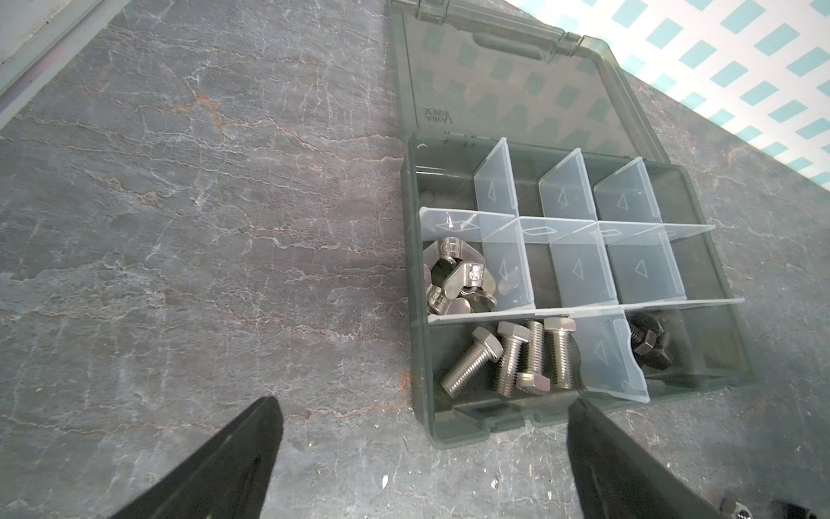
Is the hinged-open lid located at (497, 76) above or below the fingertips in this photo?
above

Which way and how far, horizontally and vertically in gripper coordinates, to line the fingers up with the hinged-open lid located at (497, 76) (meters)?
right: 0.091 m, up: 0.105 m

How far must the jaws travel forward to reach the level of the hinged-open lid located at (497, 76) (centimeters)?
~31.3 cm

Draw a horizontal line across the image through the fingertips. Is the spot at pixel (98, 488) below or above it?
below

